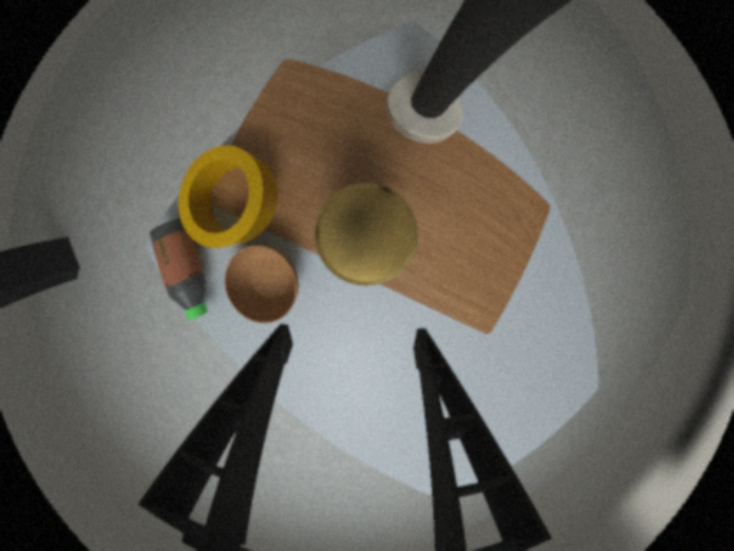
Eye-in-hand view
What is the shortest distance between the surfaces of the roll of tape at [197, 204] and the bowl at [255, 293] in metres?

0.009 metres

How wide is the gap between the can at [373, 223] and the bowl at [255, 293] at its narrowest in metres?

0.045 metres

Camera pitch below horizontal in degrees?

77°

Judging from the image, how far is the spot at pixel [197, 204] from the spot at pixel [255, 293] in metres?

0.127 metres

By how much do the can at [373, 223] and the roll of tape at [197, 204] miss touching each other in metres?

0.067 metres

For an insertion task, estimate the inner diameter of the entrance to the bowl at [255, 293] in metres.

0.081 metres

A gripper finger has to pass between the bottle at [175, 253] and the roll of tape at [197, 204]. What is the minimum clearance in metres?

0.013 metres

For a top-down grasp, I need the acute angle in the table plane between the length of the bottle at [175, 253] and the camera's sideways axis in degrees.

74°

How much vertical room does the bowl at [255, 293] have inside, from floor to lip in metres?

0.036 metres

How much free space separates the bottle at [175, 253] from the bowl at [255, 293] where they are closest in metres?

0.040 metres

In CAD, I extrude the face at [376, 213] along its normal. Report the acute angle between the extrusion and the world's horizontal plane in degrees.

90°

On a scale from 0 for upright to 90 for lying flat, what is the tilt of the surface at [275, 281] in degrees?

90°

